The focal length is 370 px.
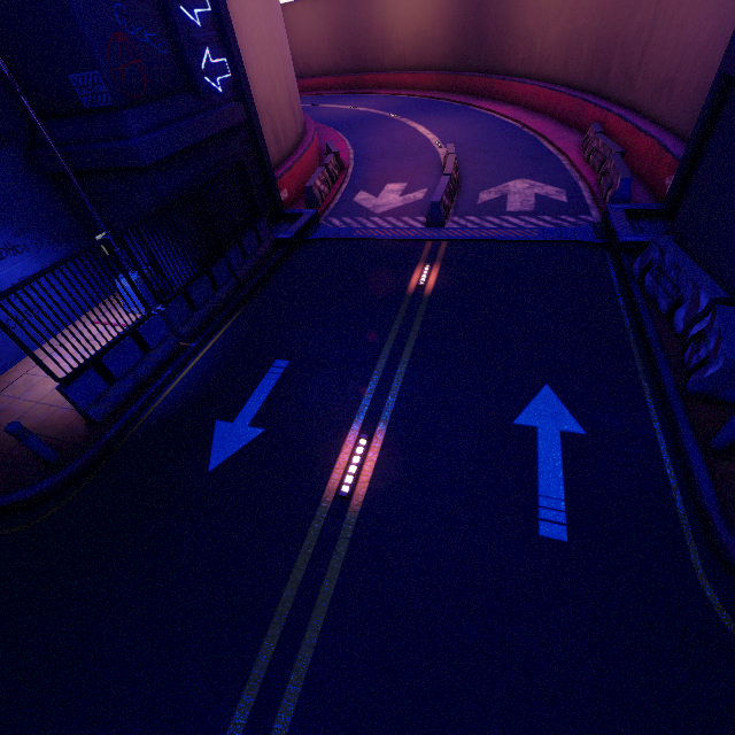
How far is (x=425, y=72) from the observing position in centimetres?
3206

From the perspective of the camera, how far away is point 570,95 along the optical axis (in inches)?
728

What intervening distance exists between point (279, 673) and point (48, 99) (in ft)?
41.6

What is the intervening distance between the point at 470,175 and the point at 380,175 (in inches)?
166

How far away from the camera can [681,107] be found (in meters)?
11.7

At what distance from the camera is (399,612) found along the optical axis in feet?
15.2

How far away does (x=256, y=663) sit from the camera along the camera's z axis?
14.6ft

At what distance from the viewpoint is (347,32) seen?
37.2m

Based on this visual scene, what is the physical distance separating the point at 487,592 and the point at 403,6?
43.2m

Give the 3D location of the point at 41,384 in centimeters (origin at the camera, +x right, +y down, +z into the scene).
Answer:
(-773, 40, 873)

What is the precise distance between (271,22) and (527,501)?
1993 cm

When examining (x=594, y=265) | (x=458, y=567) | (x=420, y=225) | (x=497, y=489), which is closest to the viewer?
(x=458, y=567)

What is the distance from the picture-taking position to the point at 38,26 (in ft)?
25.1

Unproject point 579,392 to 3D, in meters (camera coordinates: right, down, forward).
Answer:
(3.89, 0.45, 6.75)

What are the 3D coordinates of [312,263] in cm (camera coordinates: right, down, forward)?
(-175, -334, 1181)

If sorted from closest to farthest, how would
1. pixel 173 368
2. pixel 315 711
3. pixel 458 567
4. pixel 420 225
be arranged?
pixel 315 711 < pixel 458 567 < pixel 173 368 < pixel 420 225

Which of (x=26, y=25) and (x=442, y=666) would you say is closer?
(x=442, y=666)

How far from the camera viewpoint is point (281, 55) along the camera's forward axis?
53.3ft

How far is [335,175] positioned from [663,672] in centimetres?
1859

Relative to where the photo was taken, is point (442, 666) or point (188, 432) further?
point (188, 432)

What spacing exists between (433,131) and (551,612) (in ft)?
81.6

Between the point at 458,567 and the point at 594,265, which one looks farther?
the point at 594,265

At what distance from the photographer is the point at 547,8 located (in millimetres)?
20125
